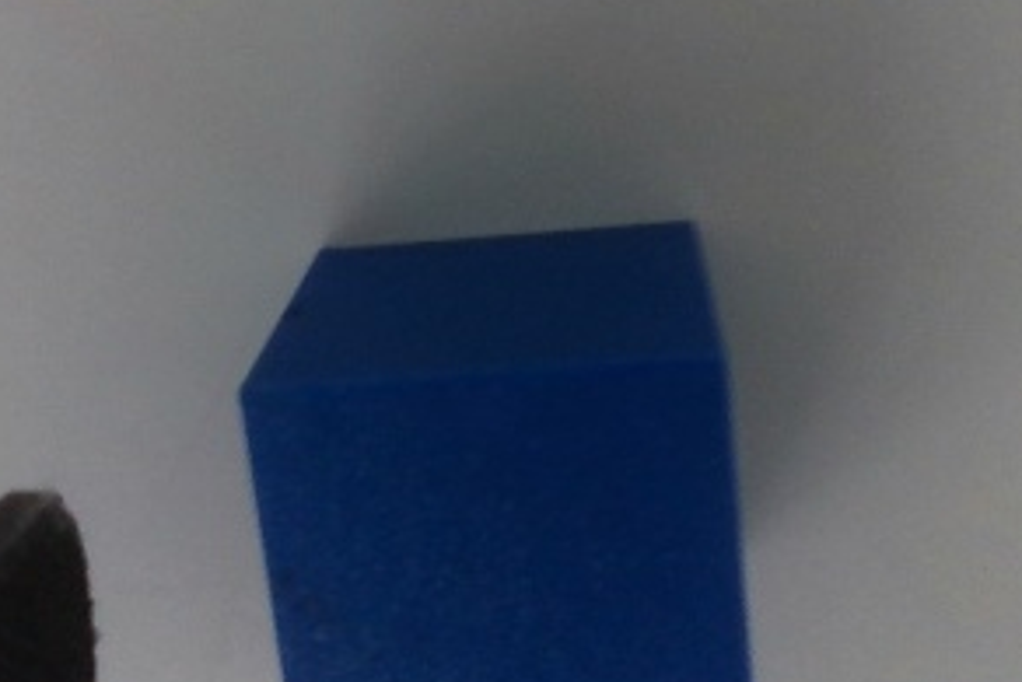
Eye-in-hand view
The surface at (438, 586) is 50 mm above the table.
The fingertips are 90 mm off the table.
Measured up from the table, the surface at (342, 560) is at 49 mm.
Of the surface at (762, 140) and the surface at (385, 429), the surface at (385, 429) is higher.
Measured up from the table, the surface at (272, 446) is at 49 mm.
